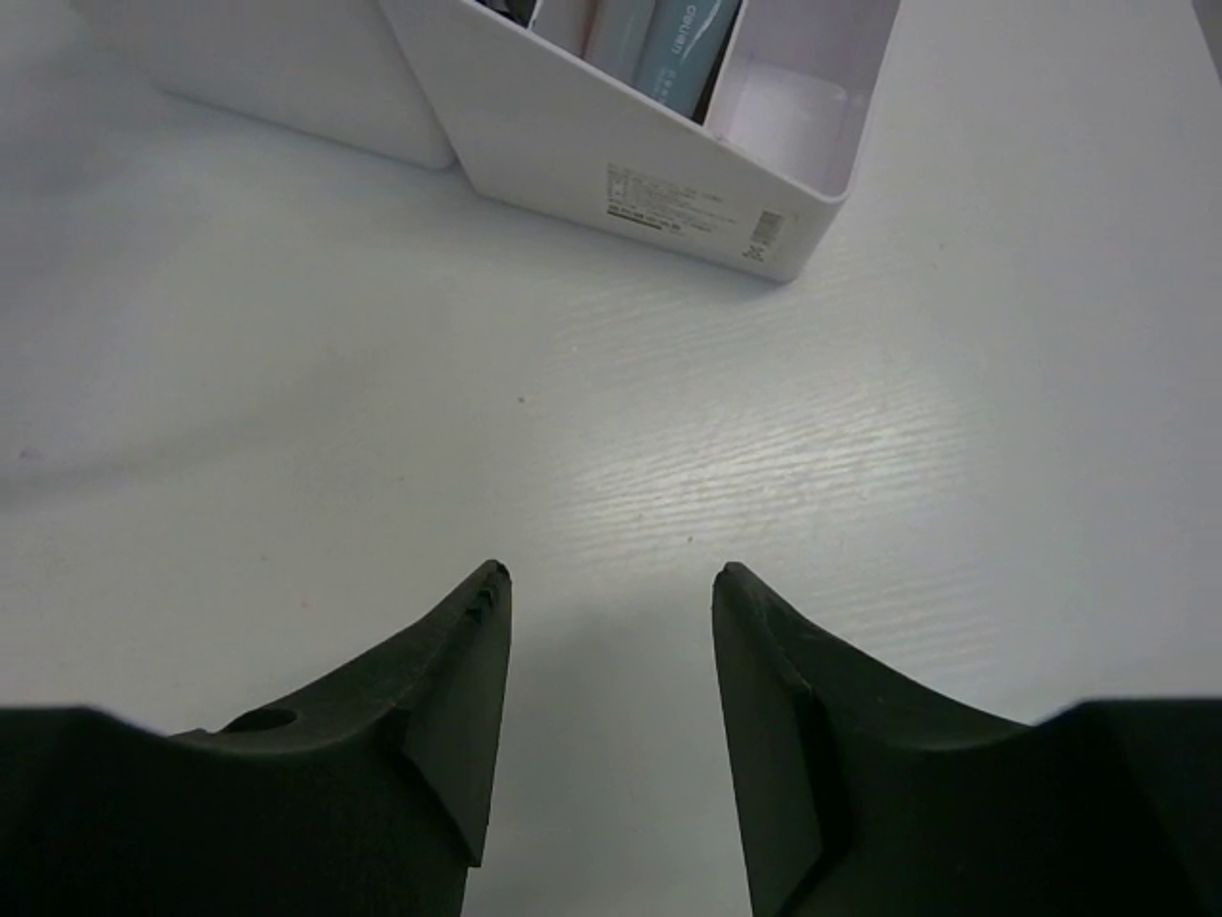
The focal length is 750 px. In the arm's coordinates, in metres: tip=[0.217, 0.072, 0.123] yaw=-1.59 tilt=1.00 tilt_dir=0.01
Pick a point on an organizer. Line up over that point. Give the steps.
Organizer: pixel (319, 67)
Where the gripper would land: (630, 583)
Offset right in the image: about -0.102 m
Offset up in the image: about 0.174 m
Image right, in the arm's axes = (cos(yaw), sin(yaw)) = (cos(-1.59), sin(-1.59)) = (-0.019, -1.000)
Image up, in the arm's axes = (-sin(yaw), cos(yaw)) = (1.000, -0.019)
Move = offset right * image right + offset up * image up = -0.102 * (-0.019, -1.000) + 0.174 * (1.000, -0.019) = (0.176, 0.099) m
Goal = tip + move = (0.217, 0.072) + (0.176, 0.099) = (0.393, 0.171) m
Length of the move = sqrt(0.176^2 + 0.099^2) = 0.202 m
Lined up already (within 0.02 m)? 0.202 >= 0.02, so no
